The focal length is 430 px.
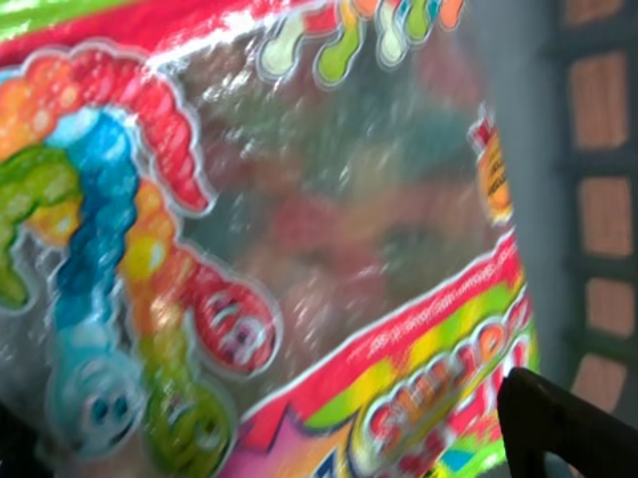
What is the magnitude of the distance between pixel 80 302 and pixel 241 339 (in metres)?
0.030

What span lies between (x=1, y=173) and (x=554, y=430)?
10.0cm

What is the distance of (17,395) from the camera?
0.227 feet

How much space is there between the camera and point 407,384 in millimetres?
105

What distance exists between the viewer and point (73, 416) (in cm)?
7.2

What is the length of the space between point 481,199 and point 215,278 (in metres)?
0.068

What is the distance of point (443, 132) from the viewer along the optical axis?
3.92 inches

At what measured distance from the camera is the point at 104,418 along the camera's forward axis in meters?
0.074

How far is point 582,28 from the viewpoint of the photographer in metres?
0.124

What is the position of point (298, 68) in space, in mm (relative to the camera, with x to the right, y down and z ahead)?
(-4, -31, 79)

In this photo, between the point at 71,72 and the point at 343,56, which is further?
the point at 343,56

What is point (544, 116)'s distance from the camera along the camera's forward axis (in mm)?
138

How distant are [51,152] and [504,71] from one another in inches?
4.89

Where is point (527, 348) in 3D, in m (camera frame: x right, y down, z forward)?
(0.061, 0.032, 0.131)

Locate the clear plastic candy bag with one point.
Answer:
[194, 226]

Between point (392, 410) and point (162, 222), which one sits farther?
point (392, 410)

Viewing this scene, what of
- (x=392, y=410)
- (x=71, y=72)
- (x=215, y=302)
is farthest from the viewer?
(x=392, y=410)

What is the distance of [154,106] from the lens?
0.067 m
